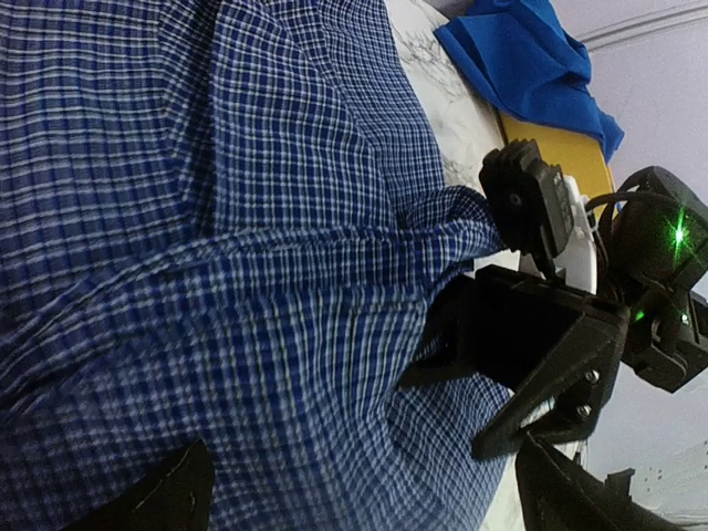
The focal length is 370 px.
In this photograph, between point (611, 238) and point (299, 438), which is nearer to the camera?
point (299, 438)

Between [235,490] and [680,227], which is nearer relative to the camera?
[235,490]

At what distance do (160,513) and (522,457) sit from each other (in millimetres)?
95

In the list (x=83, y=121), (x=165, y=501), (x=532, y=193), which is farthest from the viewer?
(x=532, y=193)

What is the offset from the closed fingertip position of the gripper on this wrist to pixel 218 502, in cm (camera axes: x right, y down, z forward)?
(-4.4, 1.6, -0.1)

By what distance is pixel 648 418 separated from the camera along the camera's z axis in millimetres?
564

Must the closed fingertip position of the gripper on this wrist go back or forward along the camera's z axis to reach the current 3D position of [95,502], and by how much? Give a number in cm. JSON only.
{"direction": "back", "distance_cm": 2.5}

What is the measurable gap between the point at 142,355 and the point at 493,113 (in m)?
0.474

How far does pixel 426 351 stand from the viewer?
176mm

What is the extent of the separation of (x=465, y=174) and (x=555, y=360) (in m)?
0.221

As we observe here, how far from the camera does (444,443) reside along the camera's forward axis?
175mm

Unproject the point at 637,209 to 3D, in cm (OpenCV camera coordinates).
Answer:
(16.4, -3.8, 17.7)

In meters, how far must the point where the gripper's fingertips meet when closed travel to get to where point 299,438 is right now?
0.024

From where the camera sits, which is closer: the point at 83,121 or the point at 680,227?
the point at 83,121

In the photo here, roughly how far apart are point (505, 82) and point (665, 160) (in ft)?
1.340

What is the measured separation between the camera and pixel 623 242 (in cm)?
18.9

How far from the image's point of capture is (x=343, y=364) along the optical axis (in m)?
0.124

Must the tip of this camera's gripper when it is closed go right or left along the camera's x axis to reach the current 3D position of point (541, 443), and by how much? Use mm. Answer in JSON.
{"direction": "right", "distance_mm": 46}

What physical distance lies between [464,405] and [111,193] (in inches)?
7.59

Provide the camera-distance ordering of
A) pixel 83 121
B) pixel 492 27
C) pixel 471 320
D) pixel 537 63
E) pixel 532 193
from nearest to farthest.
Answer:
pixel 83 121
pixel 532 193
pixel 471 320
pixel 537 63
pixel 492 27

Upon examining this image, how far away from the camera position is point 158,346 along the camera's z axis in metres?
0.088

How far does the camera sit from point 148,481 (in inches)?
2.64

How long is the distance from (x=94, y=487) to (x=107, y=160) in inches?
3.82

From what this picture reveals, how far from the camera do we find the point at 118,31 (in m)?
0.101

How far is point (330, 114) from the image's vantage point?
0.153 m

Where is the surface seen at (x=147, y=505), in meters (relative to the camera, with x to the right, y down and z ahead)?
(-0.046, 0.050, 0.060)

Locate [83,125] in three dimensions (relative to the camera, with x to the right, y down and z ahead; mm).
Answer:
(-90, -48, 91)
